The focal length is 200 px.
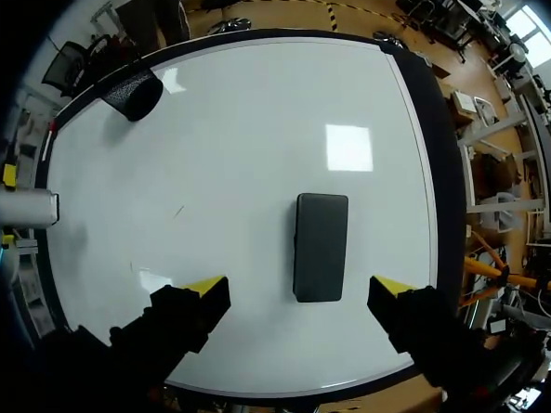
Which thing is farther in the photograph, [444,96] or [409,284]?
[444,96]

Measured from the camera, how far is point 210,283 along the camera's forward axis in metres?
0.090

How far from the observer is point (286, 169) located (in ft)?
0.731

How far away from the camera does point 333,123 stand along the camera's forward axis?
8.83 inches

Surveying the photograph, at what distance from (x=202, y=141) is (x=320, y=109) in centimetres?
15.7

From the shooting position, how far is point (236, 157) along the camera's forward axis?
0.226 m

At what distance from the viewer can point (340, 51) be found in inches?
9.16

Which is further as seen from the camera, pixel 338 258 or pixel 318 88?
pixel 318 88

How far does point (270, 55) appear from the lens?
0.235 metres

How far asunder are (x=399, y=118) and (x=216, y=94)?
0.262 meters

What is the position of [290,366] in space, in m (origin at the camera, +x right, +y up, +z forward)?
(0.014, -0.225, 0.208)

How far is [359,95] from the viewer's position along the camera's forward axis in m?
0.226

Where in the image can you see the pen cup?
(133, 93)

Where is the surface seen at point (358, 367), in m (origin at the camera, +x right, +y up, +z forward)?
(0.119, -0.247, 0.203)

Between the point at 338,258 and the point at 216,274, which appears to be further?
the point at 216,274

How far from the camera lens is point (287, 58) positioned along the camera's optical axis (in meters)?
0.234

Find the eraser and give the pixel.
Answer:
(321, 237)

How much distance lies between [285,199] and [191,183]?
0.385ft

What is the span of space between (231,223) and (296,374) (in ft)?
0.784
